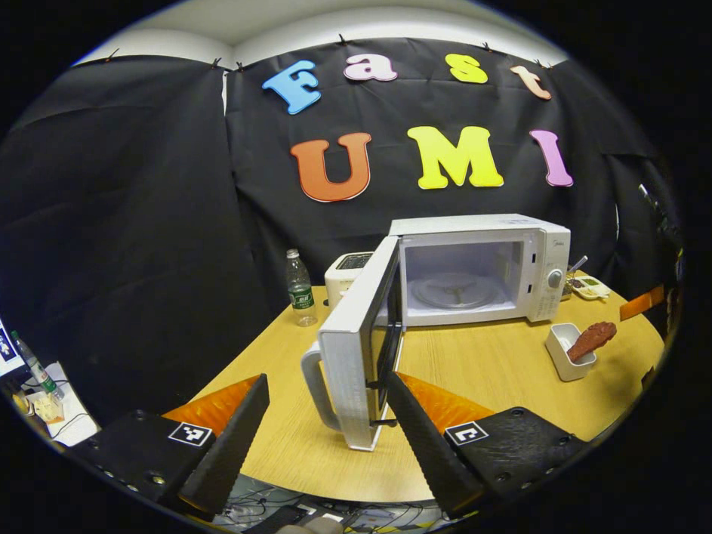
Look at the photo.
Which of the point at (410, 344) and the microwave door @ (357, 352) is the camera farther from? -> The point at (410, 344)
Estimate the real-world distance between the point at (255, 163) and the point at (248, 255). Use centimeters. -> 41.9 cm
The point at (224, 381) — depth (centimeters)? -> 36.9 cm
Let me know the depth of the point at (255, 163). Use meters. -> 0.804 m
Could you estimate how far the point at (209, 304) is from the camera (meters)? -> 0.738 m
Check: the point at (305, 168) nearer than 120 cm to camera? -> Yes
